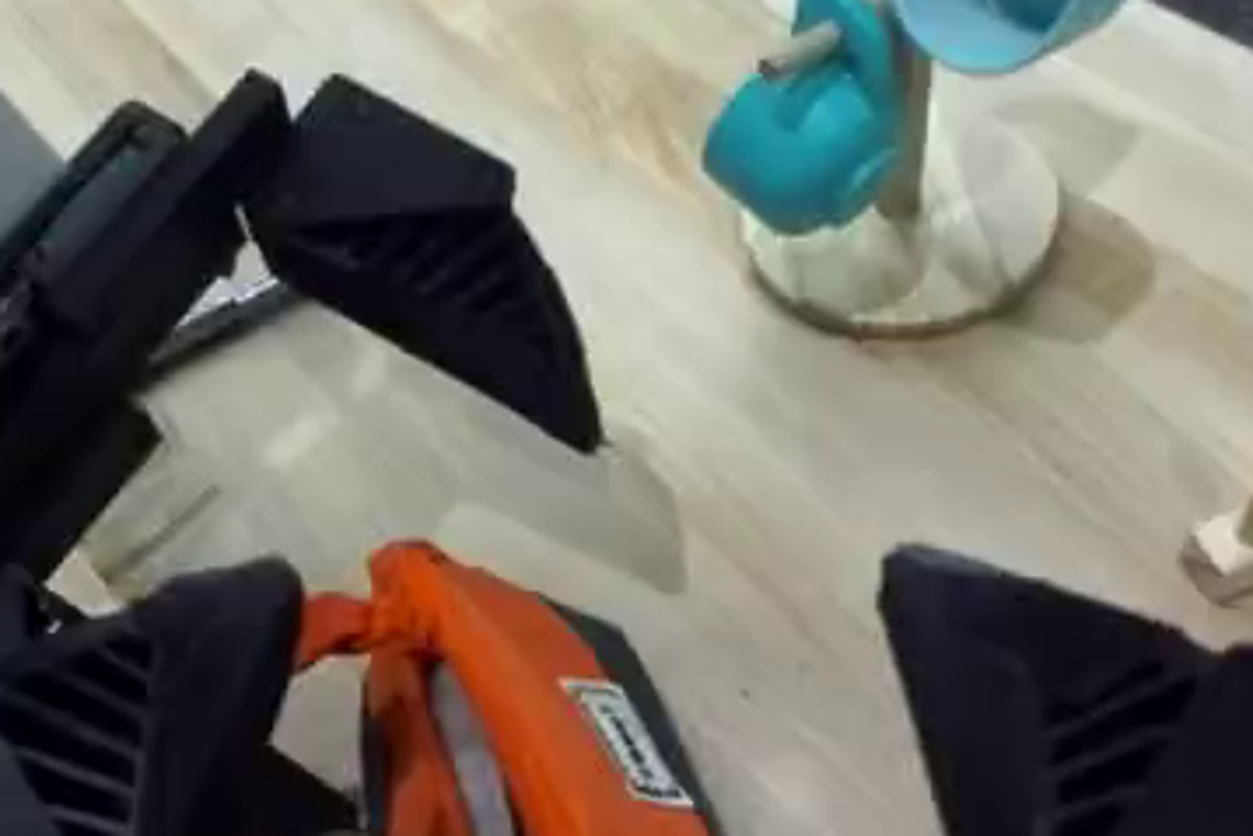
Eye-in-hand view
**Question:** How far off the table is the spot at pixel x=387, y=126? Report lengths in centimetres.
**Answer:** ~12.7 centimetres.

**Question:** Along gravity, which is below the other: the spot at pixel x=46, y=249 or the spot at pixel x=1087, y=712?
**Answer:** The spot at pixel x=46, y=249.

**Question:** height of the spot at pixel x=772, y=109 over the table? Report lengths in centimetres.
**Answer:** ~8.3 centimetres.

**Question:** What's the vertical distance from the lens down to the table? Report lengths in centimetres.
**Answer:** ~31.6 centimetres.

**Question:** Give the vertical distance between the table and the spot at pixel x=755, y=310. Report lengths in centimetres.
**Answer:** ~0.0 centimetres.

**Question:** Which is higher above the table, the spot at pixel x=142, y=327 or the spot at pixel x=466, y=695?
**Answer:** The spot at pixel x=142, y=327.

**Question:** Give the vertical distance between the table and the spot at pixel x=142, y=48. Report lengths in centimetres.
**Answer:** ~0.0 centimetres.

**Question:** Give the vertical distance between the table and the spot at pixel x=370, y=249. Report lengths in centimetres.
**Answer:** ~11.3 centimetres.

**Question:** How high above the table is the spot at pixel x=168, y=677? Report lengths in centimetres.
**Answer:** ~21.4 centimetres.

